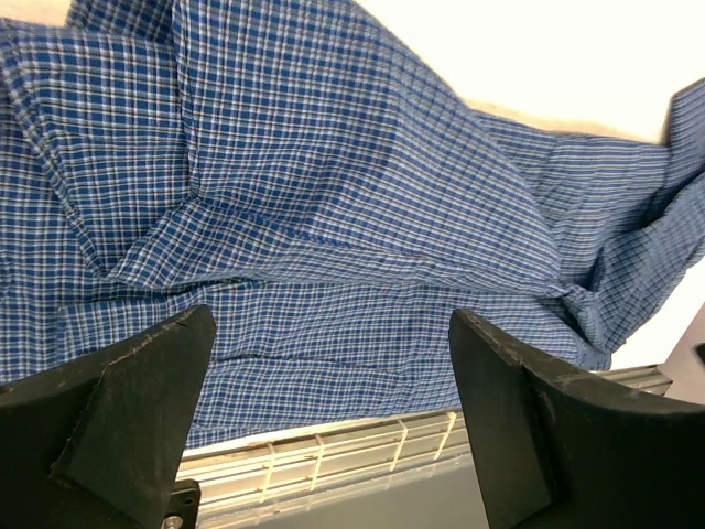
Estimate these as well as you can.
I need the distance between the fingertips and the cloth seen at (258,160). Something like 11 cm.
